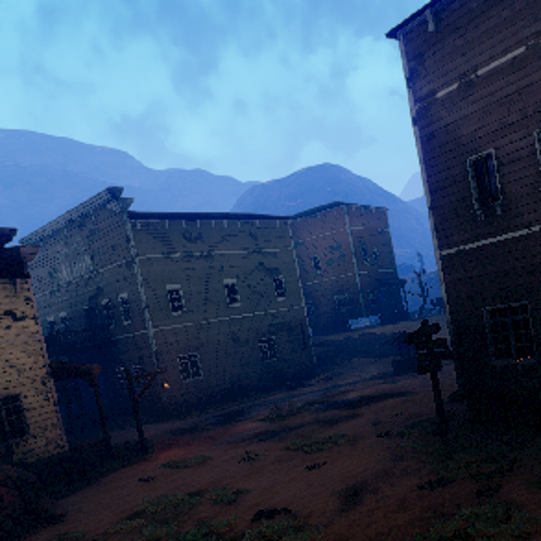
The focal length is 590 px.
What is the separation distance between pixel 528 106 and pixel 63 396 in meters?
27.2

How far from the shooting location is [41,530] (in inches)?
582

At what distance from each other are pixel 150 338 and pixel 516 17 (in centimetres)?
2477

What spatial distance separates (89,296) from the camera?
37.9 m

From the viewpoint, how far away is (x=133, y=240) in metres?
33.8

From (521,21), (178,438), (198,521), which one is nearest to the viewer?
(198,521)

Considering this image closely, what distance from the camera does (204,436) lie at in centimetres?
2448

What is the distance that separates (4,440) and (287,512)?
12.6 m

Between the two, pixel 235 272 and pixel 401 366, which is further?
pixel 235 272

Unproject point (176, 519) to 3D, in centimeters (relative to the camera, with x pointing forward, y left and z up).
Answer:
(1326, 214, -577)

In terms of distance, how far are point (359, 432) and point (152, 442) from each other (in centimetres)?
1103

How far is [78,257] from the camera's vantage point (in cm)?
3840

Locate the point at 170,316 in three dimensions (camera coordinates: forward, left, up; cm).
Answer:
(3426, 542, -284)

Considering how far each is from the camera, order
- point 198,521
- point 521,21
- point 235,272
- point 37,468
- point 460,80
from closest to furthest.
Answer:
point 198,521 → point 521,21 → point 460,80 → point 37,468 → point 235,272

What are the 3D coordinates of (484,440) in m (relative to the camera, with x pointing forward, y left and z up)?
(13.89, -5.41, -4.30)

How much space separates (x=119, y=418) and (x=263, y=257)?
13.4 meters

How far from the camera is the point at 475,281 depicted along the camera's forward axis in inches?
599

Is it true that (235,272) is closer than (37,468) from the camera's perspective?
No

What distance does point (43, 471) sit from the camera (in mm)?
20140

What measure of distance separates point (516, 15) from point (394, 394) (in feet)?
52.4

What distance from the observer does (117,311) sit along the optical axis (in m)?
35.6

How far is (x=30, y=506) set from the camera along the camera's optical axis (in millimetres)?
15617
